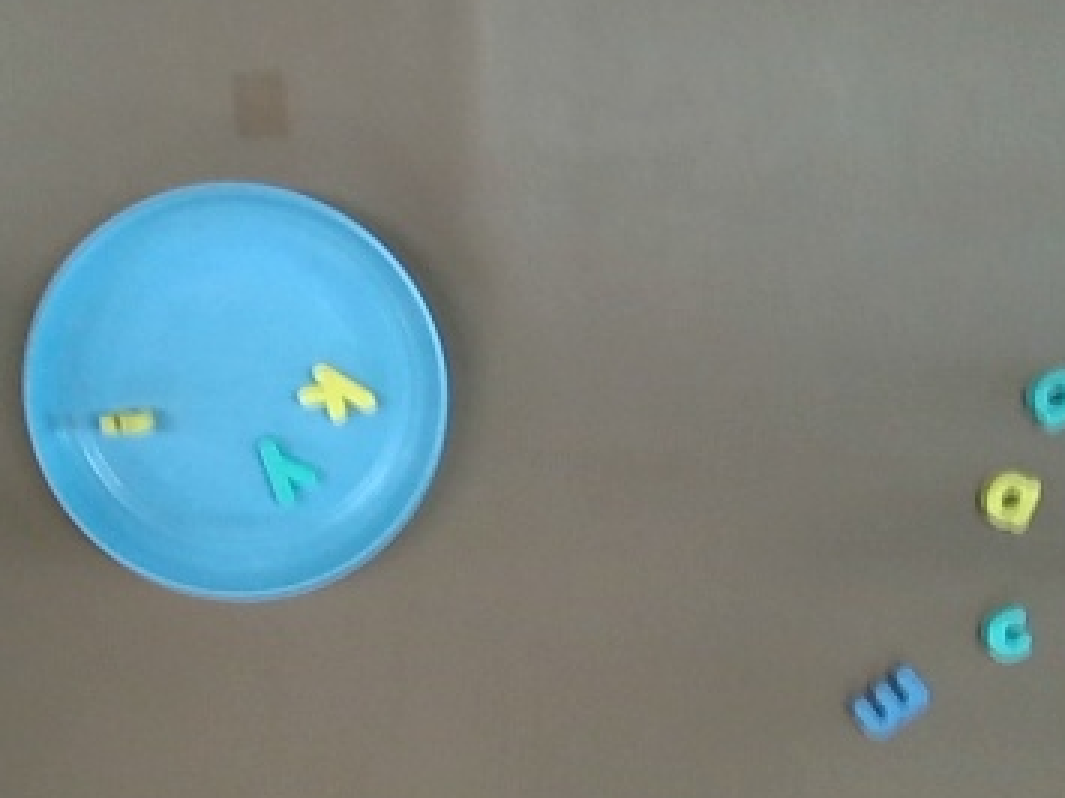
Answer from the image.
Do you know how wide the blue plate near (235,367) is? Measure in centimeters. 19.6 centimetres
